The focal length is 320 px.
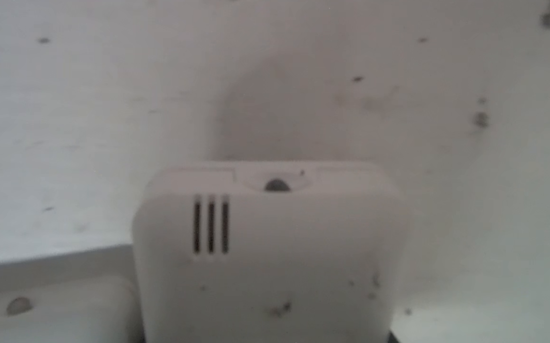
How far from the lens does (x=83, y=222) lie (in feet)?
0.283

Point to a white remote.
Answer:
[268,299]

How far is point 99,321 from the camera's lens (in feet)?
0.266

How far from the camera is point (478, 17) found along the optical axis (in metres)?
0.087

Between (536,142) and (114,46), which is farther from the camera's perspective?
(536,142)

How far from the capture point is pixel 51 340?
7.9 cm

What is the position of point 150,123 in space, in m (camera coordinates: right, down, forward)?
(-0.032, -0.012, 0.082)

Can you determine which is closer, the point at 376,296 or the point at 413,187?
the point at 376,296

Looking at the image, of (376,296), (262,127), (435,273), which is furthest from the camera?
(435,273)

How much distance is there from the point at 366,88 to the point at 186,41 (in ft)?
0.162

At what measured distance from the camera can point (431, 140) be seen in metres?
0.095

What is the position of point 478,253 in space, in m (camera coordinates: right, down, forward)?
(0.067, 0.025, 0.109)

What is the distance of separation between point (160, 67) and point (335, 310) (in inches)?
2.58

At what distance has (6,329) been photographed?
0.079 m

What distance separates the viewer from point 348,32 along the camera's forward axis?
0.272 feet

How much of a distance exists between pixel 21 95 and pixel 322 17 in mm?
77

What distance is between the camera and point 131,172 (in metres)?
0.084

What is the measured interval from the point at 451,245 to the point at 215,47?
9.2 cm
